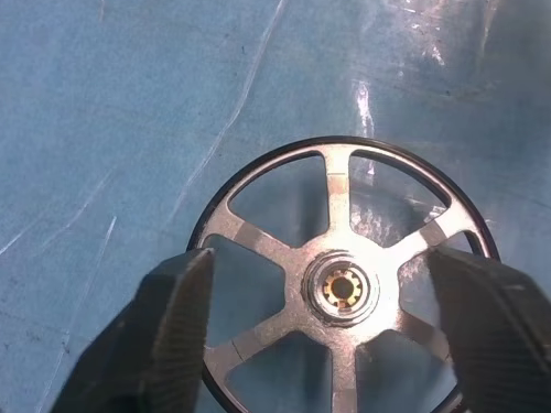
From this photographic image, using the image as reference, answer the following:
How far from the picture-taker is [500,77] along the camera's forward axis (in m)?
0.15

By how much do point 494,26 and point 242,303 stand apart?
127 mm

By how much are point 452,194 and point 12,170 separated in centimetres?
13.4

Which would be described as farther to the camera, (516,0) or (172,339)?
(516,0)

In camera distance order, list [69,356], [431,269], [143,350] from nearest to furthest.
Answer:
[143,350]
[431,269]
[69,356]

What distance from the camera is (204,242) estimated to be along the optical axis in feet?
0.39

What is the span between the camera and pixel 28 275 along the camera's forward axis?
0.433 ft

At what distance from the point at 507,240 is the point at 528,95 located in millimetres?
51

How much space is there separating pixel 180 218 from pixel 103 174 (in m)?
0.03

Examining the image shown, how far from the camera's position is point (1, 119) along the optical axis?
14.5 centimetres

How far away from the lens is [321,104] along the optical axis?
0.14 m

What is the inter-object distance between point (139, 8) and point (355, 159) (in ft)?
0.31

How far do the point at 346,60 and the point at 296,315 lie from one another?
0.298ft

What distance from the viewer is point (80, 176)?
13.9 cm

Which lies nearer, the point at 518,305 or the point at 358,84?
the point at 518,305

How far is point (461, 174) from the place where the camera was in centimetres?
13.8

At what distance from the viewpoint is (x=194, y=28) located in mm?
152

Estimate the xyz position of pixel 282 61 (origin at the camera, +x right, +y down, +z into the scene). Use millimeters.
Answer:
(2, -49, 149)

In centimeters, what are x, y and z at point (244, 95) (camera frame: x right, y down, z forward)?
(-1.1, -3.7, 14.6)

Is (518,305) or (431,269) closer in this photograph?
(518,305)

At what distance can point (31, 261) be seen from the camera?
5.23 inches

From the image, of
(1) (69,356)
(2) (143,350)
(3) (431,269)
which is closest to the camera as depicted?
(2) (143,350)

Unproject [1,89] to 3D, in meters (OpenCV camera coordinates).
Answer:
(-0.094, -0.040, 0.147)
